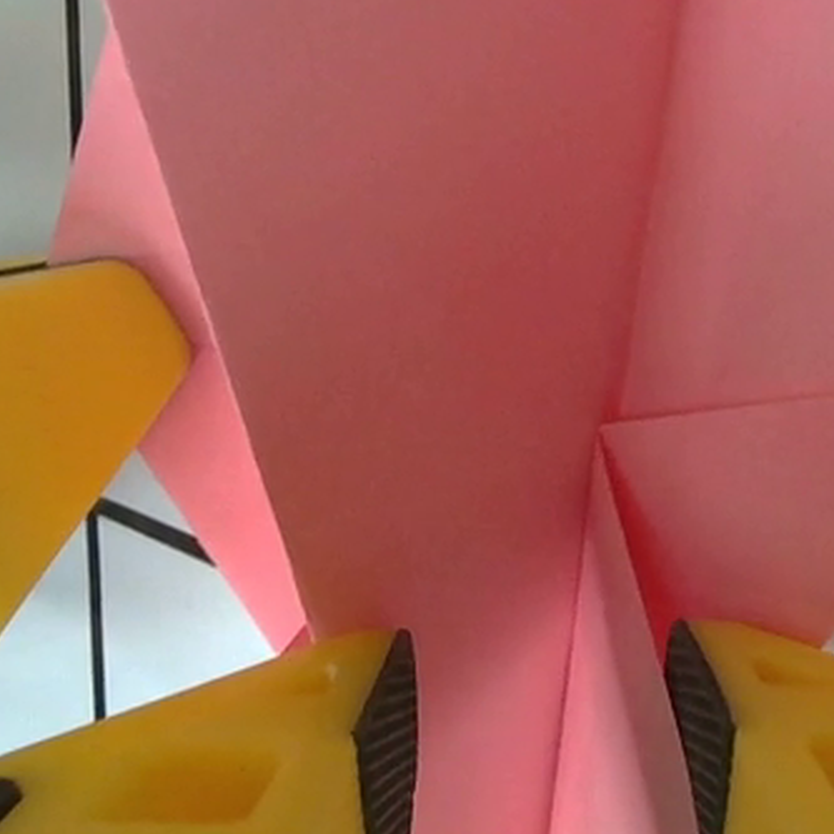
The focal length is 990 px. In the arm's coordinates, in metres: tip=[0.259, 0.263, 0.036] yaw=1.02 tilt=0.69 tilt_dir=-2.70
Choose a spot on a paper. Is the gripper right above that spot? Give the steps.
Paper: pixel (534, 18)
Spot straight below the gripper: (603, 633)
Gap right in the image ≈ 0.001 m
Gap up in the image ≈ 0.060 m
Image right, in the arm's axes = (cos(yaw), sin(yaw)) = (cos(1.02), sin(1.02)) = (0.523, 0.852)
Image up, in the arm's axes = (-sin(yaw), cos(yaw)) = (-0.852, 0.523)
Move = gap right · image right + gap up · image up = 0.001 · (0.523, 0.852) + 0.060 · (-0.852, 0.523) = (-0.051, 0.032) m
New position = tip + move = (0.259, 0.263) + (-0.051, 0.032) = (0.208, 0.295) m
Length of the move = √((-0.051)² + 0.032²) = 0.060 m
Lined up (within 0.02 m)? 0.060 ≥ 0.02, so no
